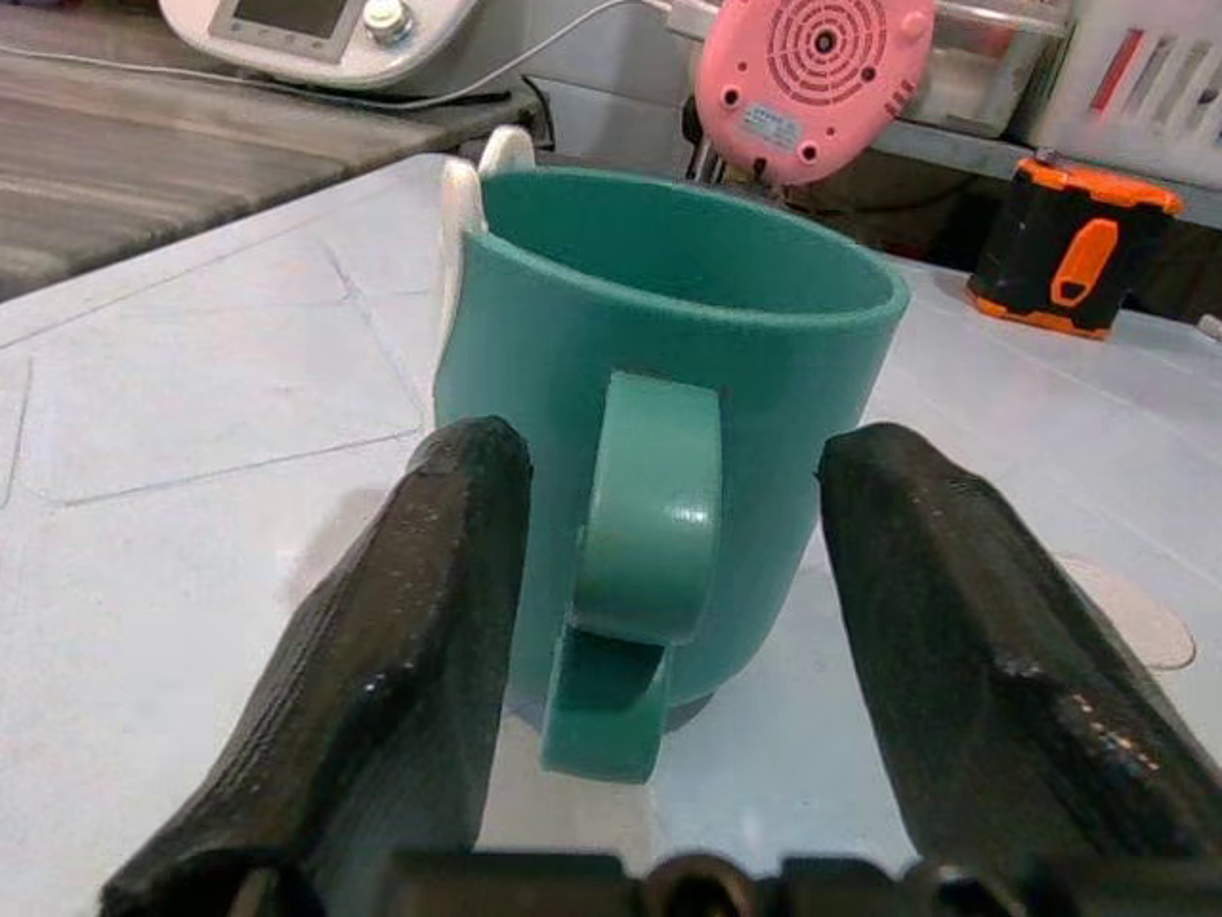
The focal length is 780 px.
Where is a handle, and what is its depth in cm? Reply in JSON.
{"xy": [646, 562], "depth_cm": 8.1}
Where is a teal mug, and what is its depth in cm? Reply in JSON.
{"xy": [676, 339], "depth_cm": 10.4}
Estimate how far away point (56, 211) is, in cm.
33.5
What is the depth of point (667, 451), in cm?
9.0
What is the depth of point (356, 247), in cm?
37.6
